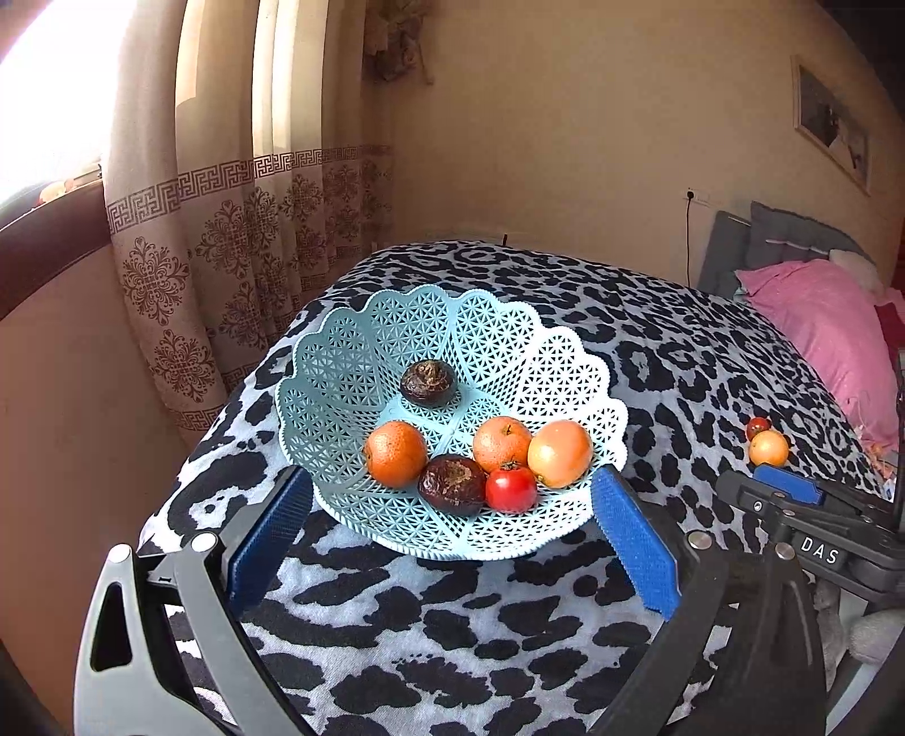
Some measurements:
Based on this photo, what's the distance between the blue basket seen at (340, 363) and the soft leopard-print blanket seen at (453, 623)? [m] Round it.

0.19 m

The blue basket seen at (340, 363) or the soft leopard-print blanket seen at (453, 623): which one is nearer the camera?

the soft leopard-print blanket

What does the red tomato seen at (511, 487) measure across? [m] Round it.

0.03 m

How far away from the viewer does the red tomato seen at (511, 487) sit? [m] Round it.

0.18 m

